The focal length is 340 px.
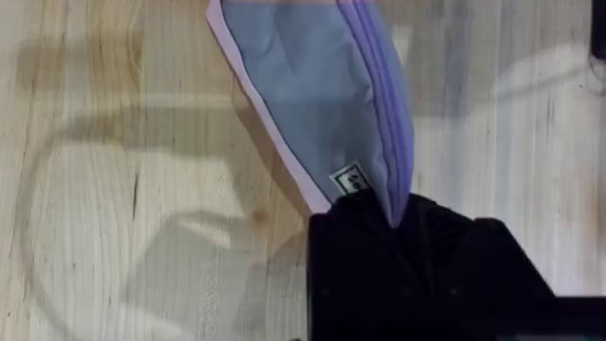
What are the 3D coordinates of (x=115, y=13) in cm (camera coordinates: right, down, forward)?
(-12.3, -10.7, 22.9)

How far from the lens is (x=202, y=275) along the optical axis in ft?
0.790

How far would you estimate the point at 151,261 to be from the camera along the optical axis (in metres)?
0.233

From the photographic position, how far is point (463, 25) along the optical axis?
0.944 feet

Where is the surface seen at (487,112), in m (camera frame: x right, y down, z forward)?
(0.159, -0.052, 0.293)

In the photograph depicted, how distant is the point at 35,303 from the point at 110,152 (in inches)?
4.15

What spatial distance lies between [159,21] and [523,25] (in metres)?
0.299

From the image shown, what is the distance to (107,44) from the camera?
0.749 ft

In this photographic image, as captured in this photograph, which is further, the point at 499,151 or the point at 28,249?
the point at 499,151

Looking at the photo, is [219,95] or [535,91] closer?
[219,95]

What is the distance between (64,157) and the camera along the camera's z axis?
8.76 inches

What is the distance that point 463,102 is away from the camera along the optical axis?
288 mm

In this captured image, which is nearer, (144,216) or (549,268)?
(144,216)

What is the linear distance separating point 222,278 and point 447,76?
0.238 metres

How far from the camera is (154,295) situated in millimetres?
234

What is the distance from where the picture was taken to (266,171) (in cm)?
25.1

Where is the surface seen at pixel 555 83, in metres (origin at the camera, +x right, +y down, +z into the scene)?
(0.228, -0.081, 0.308)

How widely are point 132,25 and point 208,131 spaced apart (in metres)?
0.086

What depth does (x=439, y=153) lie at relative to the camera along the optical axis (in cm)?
28.2

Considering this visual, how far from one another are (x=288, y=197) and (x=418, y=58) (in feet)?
0.506

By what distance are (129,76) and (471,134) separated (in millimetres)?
266
